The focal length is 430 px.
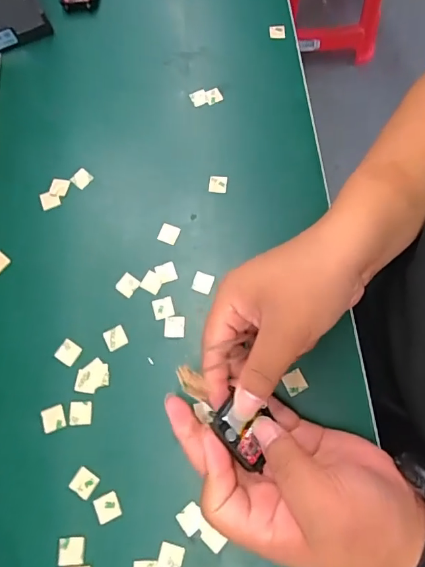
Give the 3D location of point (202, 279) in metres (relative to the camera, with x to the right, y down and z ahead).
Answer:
(-0.007, -0.008, 0.360)

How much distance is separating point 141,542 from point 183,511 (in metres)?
0.033

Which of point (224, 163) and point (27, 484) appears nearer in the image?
point (27, 484)

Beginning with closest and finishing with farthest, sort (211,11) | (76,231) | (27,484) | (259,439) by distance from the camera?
(259,439)
(27,484)
(76,231)
(211,11)

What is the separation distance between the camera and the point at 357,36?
1.098m

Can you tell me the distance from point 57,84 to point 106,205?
5.83 inches

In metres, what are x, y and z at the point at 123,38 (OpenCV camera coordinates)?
(-0.089, -0.248, 0.407)

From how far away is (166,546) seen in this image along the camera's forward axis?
328mm

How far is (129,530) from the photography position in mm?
331

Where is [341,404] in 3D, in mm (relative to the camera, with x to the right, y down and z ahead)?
(98, 86, 335)

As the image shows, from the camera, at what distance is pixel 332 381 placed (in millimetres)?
339

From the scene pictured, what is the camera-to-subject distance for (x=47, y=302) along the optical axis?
0.368 metres

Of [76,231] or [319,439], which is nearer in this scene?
[319,439]

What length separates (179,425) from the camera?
0.301 meters

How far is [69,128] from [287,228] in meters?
0.231

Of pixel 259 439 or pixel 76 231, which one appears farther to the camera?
pixel 76 231

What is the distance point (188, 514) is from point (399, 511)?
0.145 m

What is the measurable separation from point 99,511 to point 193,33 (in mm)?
421

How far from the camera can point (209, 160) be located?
378mm

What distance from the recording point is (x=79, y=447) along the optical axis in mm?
343

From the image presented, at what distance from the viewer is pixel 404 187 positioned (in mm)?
282

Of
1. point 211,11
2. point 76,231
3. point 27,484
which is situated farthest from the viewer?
point 211,11

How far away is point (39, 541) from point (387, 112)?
1.640m
